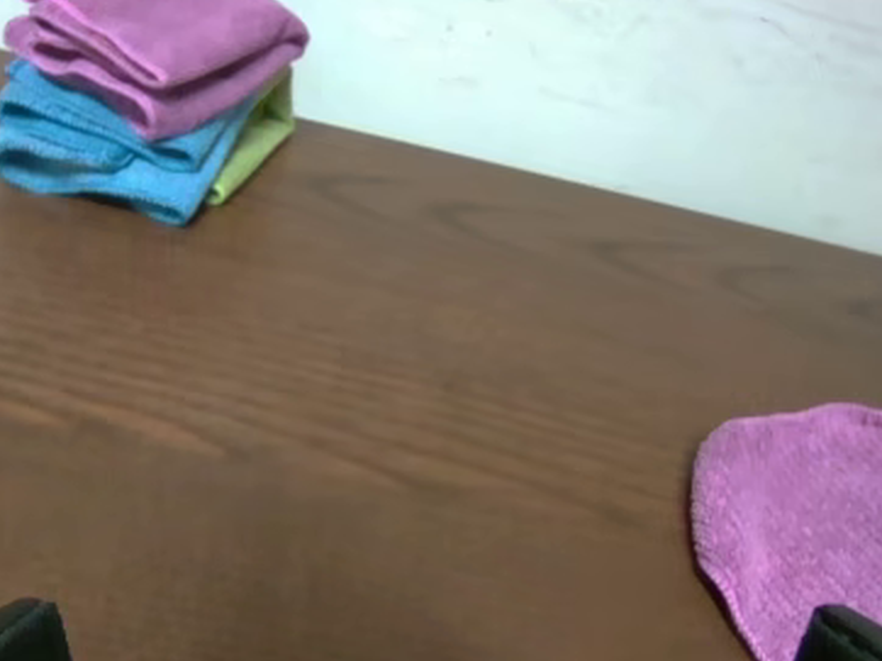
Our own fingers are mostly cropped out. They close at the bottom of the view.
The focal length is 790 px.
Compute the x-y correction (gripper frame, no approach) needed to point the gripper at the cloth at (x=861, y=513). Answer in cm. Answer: right: 21.3 cm / down: 16.2 cm
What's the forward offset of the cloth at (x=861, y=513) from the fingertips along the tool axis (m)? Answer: 0.244 m
